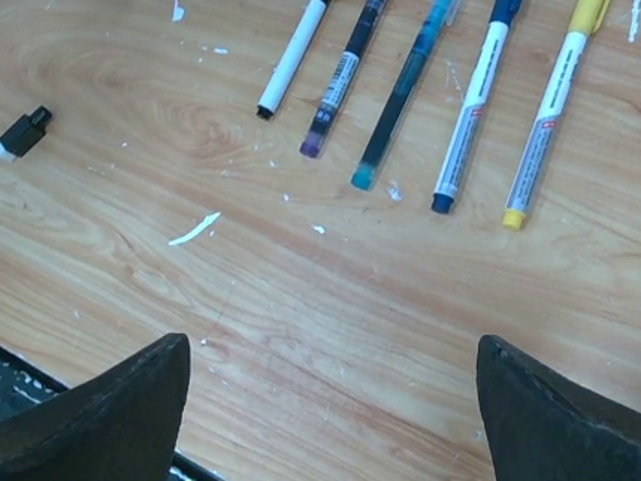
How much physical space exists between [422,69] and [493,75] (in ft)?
0.120

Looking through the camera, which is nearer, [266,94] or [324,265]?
[324,265]

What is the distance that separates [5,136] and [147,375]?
30.2 centimetres

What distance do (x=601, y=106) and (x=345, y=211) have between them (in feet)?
0.439

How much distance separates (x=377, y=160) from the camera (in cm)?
29.7

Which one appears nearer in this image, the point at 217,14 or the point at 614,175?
the point at 614,175

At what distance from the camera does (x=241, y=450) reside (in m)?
0.291

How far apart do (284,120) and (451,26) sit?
0.101 meters

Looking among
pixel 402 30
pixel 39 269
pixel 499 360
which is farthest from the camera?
pixel 39 269

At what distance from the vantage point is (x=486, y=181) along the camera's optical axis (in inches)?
11.25

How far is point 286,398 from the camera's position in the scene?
29.1cm

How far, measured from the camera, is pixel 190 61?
1.143 ft

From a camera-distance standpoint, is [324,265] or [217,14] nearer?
[324,265]

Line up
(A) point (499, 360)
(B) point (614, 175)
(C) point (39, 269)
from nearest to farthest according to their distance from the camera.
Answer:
(A) point (499, 360) → (B) point (614, 175) → (C) point (39, 269)

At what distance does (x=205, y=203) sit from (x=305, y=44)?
0.103m

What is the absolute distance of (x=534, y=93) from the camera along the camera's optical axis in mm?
288

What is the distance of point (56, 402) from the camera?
0.321 feet

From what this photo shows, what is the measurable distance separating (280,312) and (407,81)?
135mm

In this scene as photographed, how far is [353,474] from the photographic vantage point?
0.274 meters

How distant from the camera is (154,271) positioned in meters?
0.326

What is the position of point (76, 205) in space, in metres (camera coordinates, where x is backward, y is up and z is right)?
(-0.349, 0.021, -0.144)

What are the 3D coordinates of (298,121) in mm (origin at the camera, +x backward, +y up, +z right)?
(-321, 64, -12)

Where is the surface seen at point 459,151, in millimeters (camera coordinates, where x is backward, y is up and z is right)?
(-283, 43, 68)
